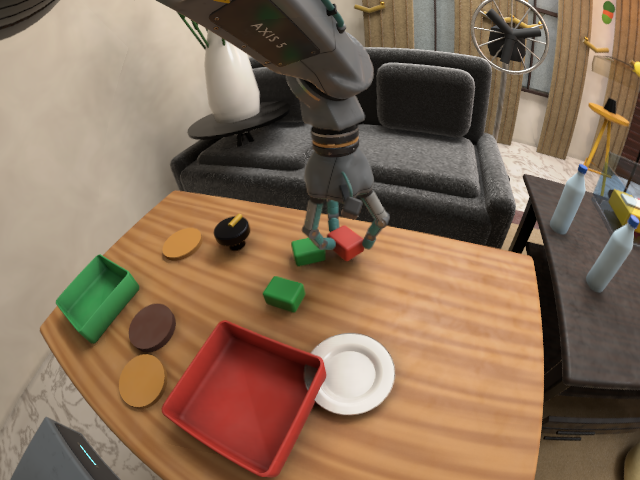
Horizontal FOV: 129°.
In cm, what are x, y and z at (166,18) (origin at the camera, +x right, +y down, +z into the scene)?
(-117.6, -169.6, 147.8)

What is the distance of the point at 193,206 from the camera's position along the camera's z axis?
2.132 ft

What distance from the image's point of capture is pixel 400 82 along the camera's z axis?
53.53 inches

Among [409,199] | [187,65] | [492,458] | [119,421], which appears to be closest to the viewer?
[492,458]

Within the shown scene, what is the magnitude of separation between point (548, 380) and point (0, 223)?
8.349 ft

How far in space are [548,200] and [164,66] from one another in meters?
2.581

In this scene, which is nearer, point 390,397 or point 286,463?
point 286,463

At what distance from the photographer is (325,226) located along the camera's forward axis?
1.771 feet

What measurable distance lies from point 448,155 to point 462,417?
4.482 ft

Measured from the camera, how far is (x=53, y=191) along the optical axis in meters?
1.153

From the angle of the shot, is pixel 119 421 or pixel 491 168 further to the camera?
pixel 491 168

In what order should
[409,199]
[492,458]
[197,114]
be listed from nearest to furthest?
[492,458] → [409,199] → [197,114]

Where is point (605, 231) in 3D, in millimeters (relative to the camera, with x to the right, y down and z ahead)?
(1242, -37, 787)

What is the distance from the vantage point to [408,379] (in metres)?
0.307

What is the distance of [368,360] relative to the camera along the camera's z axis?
329 mm

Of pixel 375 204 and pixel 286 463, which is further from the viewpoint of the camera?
pixel 375 204

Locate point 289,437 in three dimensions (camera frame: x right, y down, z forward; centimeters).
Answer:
(-3.0, 19.7, 23.5)

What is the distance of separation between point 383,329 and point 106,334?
18.31 inches

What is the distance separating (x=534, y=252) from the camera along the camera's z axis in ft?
3.914

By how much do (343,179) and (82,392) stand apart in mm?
522

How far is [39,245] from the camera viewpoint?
1.110 metres

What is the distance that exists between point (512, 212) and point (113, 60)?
8.002 ft

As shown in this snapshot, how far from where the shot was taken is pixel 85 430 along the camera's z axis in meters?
0.854
